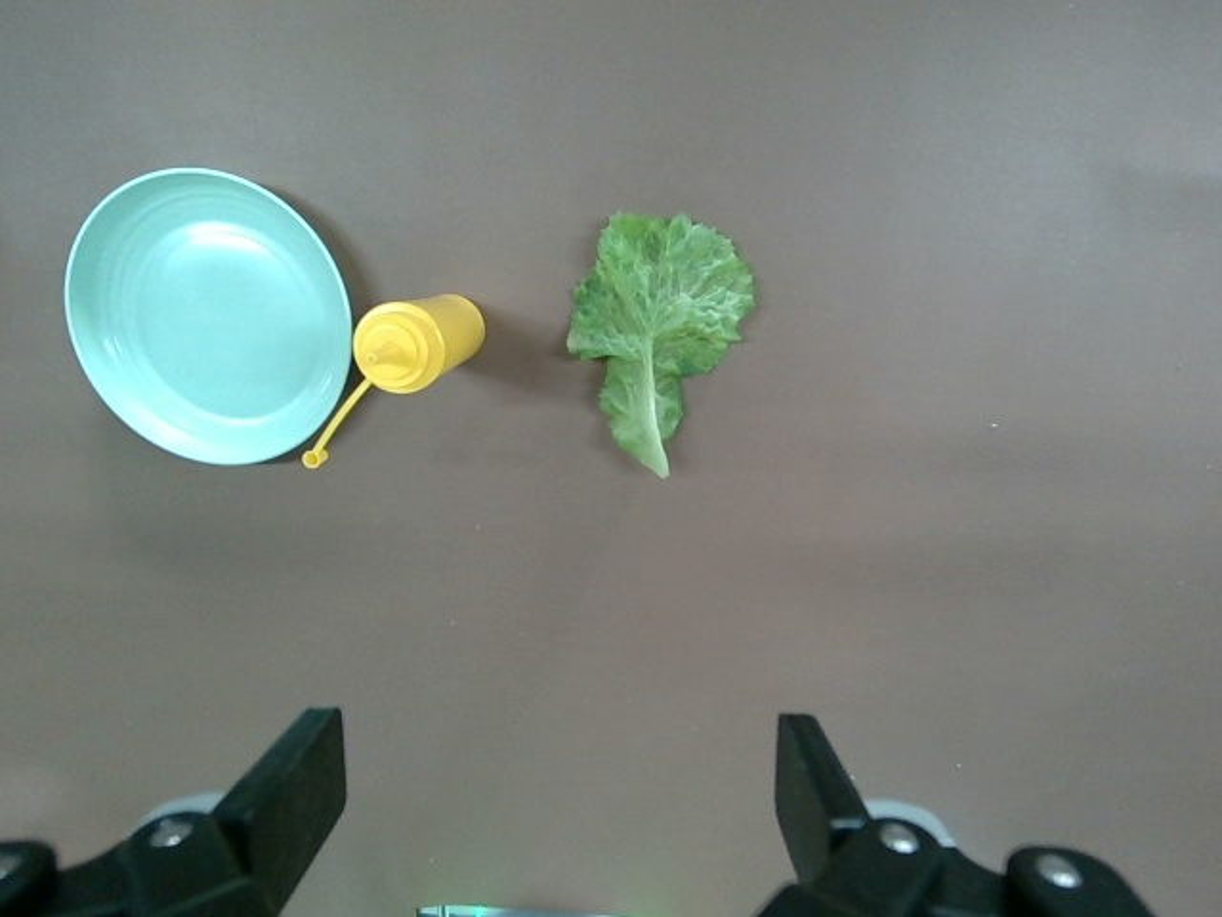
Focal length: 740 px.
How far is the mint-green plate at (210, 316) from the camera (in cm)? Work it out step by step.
Physical span ~ 19.8 cm
Edges: (208, 170), (208, 461)
Apparent span = 461 - 170 = 291 px
Depth = focal length * physical span / apparent span = 740 * 19.8 / 291 = 50.4 cm
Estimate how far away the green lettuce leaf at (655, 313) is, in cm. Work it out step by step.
Physical span ~ 14.0 cm
Edges: (603, 411), (703, 225)
Apparent span = sqrt((703 - 603)**2 + (411 - 225)**2) = 211 px
Depth = focal length * physical span / apparent span = 740 * 14.0 / 211 = 49.1 cm
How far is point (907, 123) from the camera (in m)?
0.47
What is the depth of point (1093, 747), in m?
0.59
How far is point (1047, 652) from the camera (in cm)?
56.6
